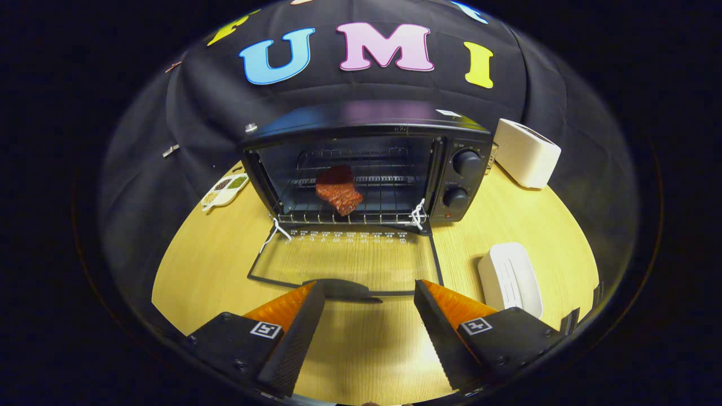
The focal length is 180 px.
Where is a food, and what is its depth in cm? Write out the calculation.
Position in the image: (337, 192)
Endpoints: (321, 198), (353, 185)
Span in the image = √((353 − 321)² + (198 − 185)²) = 35 px
Actual span ≈ 5.1 cm
Distance = focal length × actual span ÷ span in the image = 180 × 5.1 ÷ 35 = 26.2 cm
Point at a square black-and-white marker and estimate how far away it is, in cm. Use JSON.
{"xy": [267, 330], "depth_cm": 6.0}
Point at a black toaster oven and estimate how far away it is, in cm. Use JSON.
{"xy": [425, 189], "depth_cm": 24.7}
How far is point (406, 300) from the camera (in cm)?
20.7
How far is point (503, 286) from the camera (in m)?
0.160
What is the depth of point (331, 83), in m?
0.514
